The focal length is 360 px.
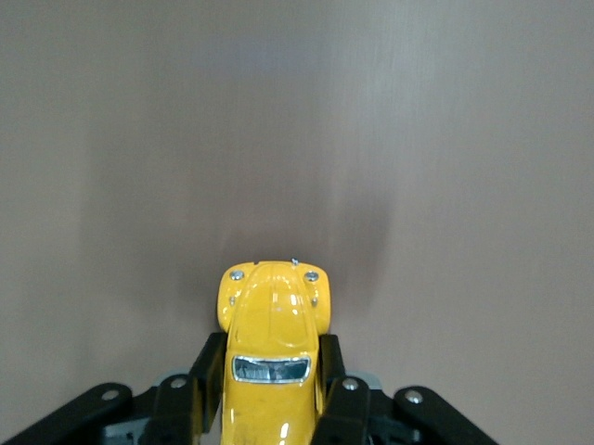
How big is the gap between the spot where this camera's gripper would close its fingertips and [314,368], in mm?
35

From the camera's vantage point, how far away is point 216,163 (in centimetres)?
16.1

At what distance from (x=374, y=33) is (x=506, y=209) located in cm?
10.0

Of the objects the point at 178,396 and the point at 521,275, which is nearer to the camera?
the point at 178,396

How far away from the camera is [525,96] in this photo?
0.529 feet

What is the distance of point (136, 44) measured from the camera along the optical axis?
15.8cm

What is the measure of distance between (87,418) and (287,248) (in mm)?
94

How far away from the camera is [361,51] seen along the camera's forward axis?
159 mm

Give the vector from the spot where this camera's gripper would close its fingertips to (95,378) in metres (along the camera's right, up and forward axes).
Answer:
(-0.083, -0.012, 0.000)

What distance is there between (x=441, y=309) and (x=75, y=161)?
17.9cm

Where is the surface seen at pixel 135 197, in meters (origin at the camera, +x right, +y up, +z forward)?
(-0.073, 0.012, 0.161)

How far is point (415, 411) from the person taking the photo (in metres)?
0.10

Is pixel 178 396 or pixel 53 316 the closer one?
pixel 178 396

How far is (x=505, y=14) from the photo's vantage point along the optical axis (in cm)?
16.0

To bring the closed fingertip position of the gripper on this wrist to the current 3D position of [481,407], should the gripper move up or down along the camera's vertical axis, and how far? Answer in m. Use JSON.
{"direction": "down", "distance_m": 0.026}

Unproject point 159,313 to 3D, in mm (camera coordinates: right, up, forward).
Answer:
(-64, -41, 163)

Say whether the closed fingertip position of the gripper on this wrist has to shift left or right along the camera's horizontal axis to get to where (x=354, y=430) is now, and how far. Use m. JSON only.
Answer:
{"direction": "right", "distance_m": 0.024}

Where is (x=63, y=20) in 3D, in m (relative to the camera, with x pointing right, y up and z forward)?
(-0.104, 0.090, 0.157)

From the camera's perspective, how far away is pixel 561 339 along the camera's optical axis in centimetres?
16.6

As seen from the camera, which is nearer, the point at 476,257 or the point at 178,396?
the point at 178,396

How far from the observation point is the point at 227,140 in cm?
16.0

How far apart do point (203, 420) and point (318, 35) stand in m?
0.16

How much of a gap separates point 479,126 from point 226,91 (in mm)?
115

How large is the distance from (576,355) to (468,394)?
0.177 feet

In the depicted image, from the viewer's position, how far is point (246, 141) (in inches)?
6.32
